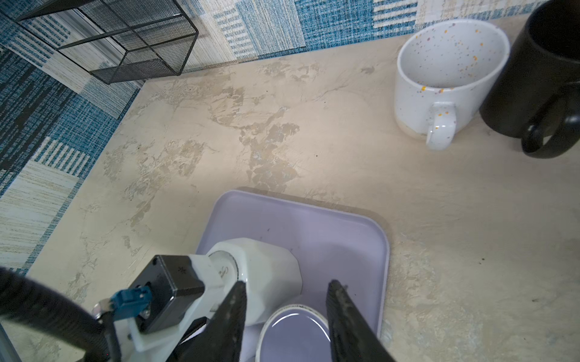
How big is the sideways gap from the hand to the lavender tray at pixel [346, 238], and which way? Right by 0.077 metres
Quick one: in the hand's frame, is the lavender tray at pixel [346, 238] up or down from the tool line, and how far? Down by 0.091 metres
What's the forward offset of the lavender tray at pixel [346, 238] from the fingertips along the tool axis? About 0.135 metres
